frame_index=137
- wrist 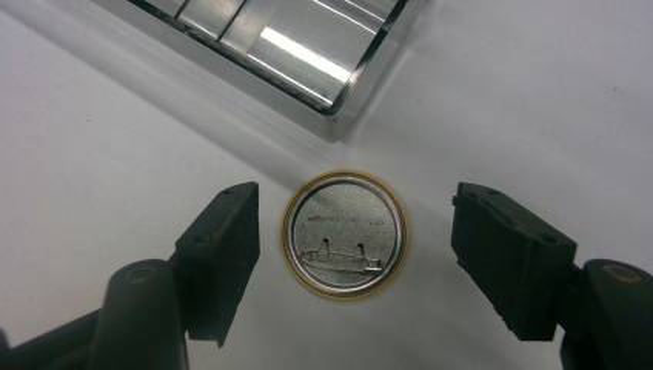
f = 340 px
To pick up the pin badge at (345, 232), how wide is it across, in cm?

4.3

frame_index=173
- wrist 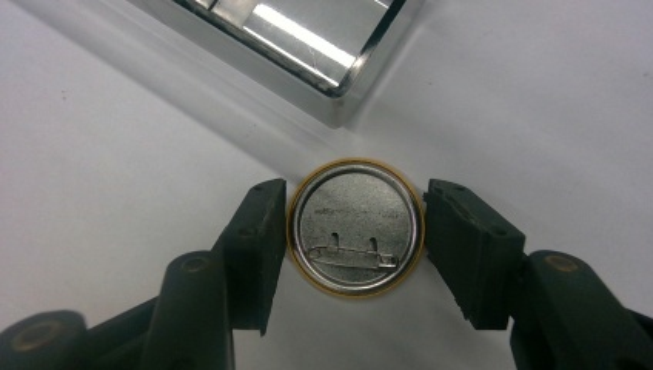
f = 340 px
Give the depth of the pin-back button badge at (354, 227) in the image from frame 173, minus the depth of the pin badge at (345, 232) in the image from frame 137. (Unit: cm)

-2.7

